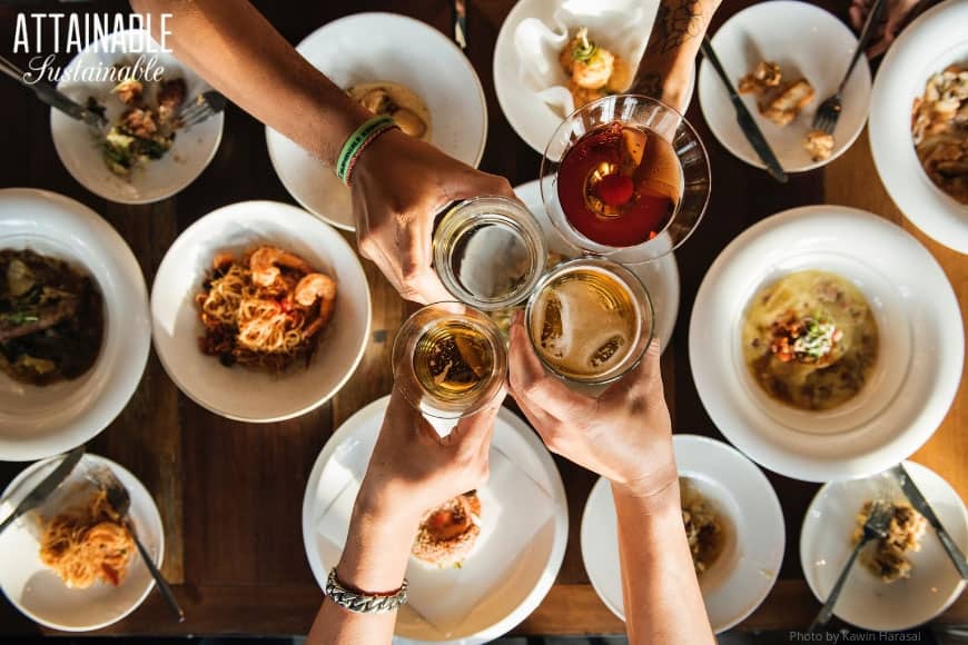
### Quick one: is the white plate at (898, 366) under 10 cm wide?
No

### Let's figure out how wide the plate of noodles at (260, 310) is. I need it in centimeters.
Approx. 22.0 cm

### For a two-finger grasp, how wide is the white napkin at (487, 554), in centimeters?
Approx. 23.2 cm

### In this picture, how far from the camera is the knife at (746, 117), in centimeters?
Approx. 89.4 cm

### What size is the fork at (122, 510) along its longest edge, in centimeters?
Approx. 17.8 cm

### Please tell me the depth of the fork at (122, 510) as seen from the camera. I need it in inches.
Approx. 36.4 in

